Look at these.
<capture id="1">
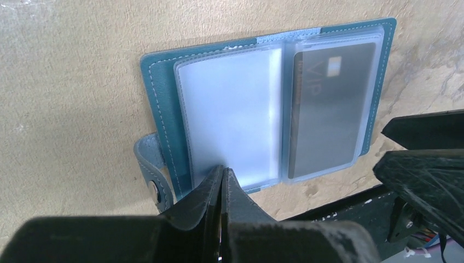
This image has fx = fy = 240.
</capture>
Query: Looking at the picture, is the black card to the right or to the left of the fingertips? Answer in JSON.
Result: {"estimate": "right"}
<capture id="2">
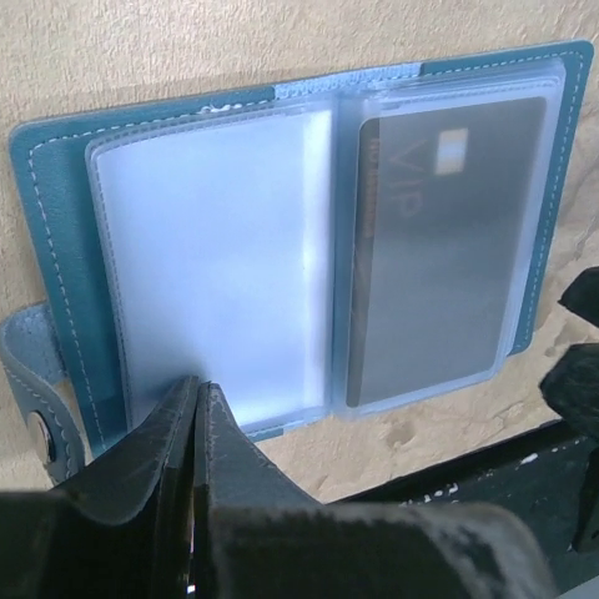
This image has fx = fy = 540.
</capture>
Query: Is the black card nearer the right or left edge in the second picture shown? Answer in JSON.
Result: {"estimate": "right"}
